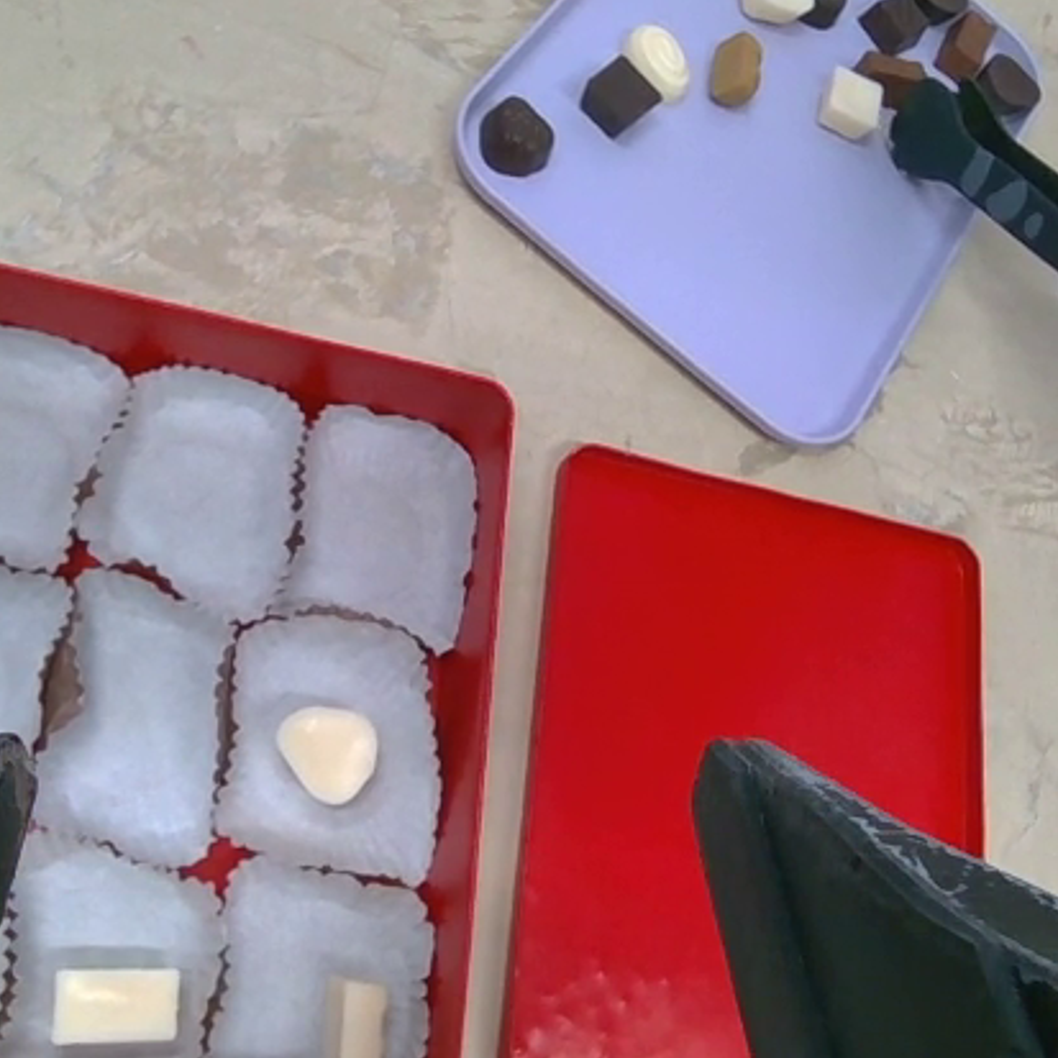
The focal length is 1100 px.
**Question:** If the flat red lid were pushed a little toward the right edge of the frame, would it get farther from the centre?
**Answer:** Yes

**Question:** Of two statements, 'the flat red lid is left of the centre' and 'the flat red lid is right of the centre', which is false, the second or the first?
**Answer:** The first

**Question:** If this photo were rotated 180 degrees, would the lavender tray @ (x=728, y=236) end up left of centre?
**Answer:** Yes

